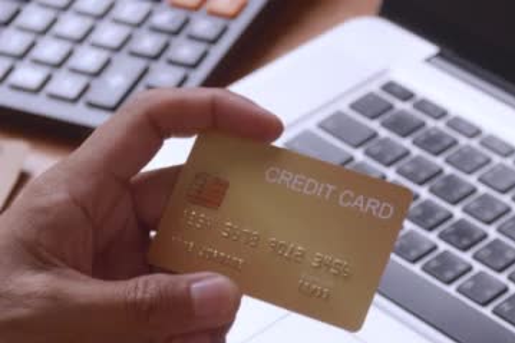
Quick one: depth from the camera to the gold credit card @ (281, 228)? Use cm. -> Looks like 55.8 centimeters.
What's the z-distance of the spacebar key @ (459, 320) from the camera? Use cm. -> I'd say 60.9 centimeters.
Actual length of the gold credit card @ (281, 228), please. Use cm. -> I'd say 8.2 centimeters.
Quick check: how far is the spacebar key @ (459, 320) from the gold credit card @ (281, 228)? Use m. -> 0.091 meters or so.
